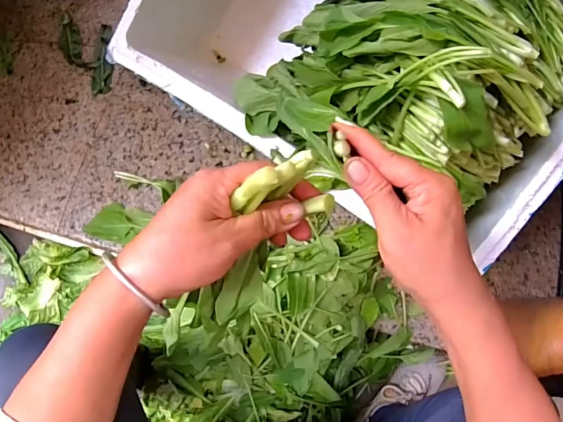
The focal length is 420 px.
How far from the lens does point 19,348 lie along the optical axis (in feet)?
0.975

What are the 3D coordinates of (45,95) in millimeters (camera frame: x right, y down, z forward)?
(-445, -239, 695)

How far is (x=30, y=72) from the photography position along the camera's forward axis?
2.310ft

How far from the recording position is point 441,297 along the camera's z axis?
24.0 cm

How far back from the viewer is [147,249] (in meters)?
0.241

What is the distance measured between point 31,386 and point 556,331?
1.863 feet

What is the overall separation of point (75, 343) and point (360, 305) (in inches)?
17.79

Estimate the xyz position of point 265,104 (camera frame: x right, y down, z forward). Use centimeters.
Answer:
(-1.7, -12.3, 46.9)

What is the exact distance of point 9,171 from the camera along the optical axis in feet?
2.145

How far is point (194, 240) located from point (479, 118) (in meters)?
0.263

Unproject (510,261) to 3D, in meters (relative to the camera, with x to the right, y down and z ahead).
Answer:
(0.416, 0.078, 0.677)

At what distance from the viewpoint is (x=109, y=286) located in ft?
0.776

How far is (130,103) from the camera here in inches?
27.27

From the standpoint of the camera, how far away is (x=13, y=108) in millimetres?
687

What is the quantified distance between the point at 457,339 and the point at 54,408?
0.265m

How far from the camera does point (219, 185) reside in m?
0.253
